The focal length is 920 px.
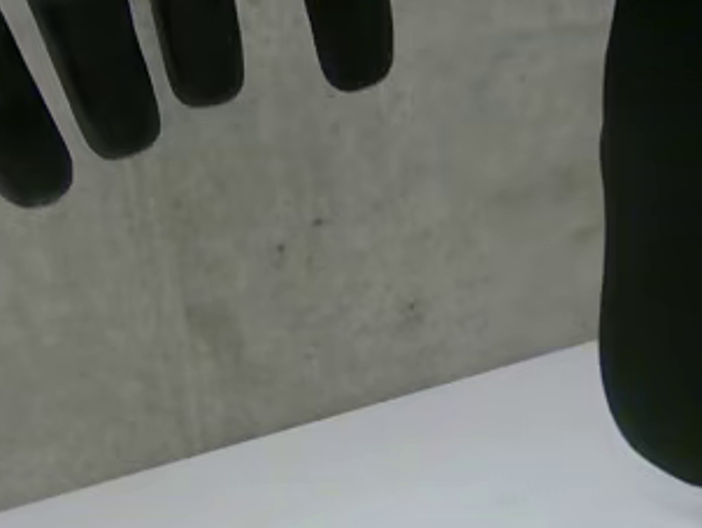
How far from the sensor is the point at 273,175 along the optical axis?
753mm

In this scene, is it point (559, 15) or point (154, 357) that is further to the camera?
point (559, 15)

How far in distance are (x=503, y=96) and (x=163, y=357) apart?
38.5 cm

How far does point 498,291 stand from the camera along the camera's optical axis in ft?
2.816

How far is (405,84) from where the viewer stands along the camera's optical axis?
0.798 meters

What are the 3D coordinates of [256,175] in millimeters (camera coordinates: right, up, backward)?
(-77, 71, -747)

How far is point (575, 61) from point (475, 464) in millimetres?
427

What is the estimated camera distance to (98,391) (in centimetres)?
70.5

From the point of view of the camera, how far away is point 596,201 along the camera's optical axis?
898 mm

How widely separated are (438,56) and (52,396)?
1.415 feet

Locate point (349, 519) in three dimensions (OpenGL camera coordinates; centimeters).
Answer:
(-0.1, -16.2, -57.1)

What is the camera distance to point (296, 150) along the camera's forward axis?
760 millimetres

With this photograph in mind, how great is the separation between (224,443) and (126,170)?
9.26 inches

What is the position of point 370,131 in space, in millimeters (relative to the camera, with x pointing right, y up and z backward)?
(17, 112, -787)

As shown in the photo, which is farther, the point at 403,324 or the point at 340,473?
the point at 403,324

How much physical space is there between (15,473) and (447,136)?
458 millimetres

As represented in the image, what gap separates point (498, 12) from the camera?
832mm

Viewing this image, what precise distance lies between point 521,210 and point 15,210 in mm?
449

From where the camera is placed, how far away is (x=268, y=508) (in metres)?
0.607

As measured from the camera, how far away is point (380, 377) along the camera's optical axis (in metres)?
0.811

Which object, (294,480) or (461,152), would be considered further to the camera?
(461,152)
